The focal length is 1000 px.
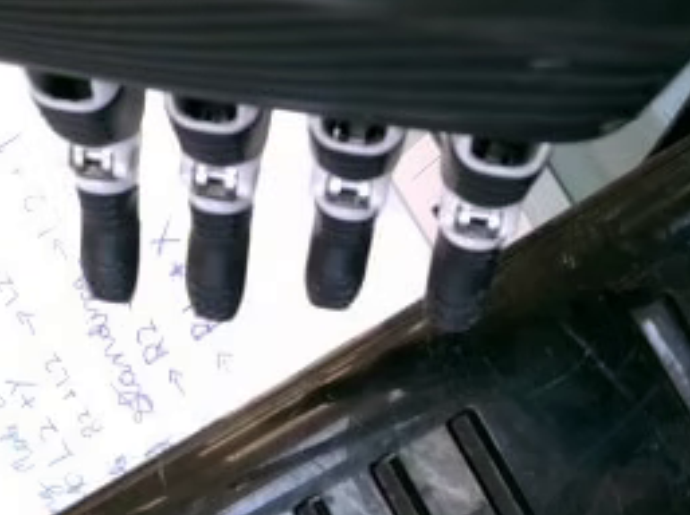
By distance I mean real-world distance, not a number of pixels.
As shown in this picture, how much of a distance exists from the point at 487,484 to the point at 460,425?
0.013 m

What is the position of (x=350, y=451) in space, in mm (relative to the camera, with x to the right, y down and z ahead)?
(1, 38, 196)

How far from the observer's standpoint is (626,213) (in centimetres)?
19.4

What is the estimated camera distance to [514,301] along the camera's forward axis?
19.5 cm

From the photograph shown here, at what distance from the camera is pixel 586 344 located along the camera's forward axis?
189 millimetres

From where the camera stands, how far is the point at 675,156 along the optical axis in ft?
0.646

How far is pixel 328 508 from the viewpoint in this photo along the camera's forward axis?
0.636ft

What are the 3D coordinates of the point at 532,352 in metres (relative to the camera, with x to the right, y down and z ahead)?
(0.036, 0.018, 0.191)

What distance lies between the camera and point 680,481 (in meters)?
0.180

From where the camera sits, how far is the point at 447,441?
0.191 m

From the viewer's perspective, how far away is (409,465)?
0.192 m

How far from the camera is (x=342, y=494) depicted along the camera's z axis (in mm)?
194

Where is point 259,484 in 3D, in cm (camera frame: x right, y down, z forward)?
(-1.7, 4.6, 19.8)
